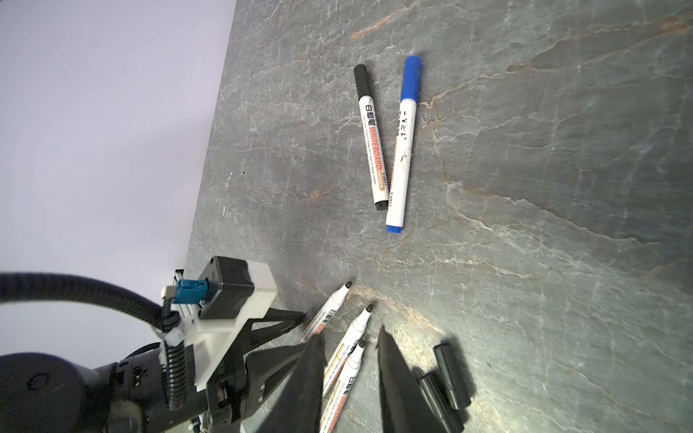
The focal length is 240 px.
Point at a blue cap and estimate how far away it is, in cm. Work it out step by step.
Location: (412, 64)
Edges: (409, 98), (414, 56)
Span in the image = sqrt((414 - 409)^2 + (98 - 56)^2) = 42 px
True span ≈ 3.4 cm
Depth = focal length * true span / span in the image = 240 * 3.4 / 42 = 19.4 cm
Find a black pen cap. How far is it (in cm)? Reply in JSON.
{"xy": [451, 372], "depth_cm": 16.4}
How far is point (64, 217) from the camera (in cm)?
46.8
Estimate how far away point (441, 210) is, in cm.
18.7
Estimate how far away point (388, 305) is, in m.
0.211
